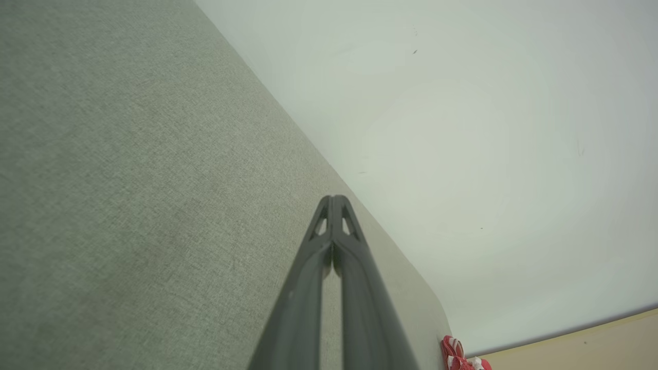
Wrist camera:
Q1. Next, the distance between the point at column 571, row 257 and the garment at column 457, row 357. A rough figure will do.
A1. 65 centimetres

Q2. Hey, which is nearer the camera, the point at column 151, row 153 or the garment at column 457, row 357?
A2. The point at column 151, row 153

Q3. How far is the point at column 78, row 104 to the point at column 255, row 132? A rough figure will do.
A3. 16 centimetres

Q4. What's the z-distance of the point at column 571, row 257 from the camera? A rough figure will do.
A4. 78 centimetres

Q5. What's the distance from my viewpoint to the point at column 78, row 104? A rough figure will do.
A5. 15 centimetres

Q6. Could you estimate how far the point at column 118, row 86 is from the camera? A rough figure will do.
A6. 17 centimetres

